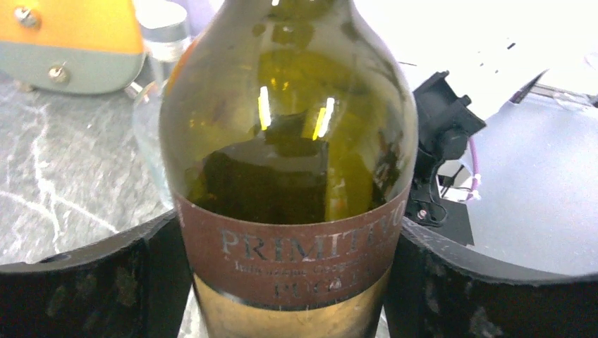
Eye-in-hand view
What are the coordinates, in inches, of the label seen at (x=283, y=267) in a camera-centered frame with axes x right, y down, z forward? -0.1, 0.9, 2.8
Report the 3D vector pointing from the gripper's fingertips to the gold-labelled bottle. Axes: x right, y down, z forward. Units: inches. 0.2, -1.1, -3.4
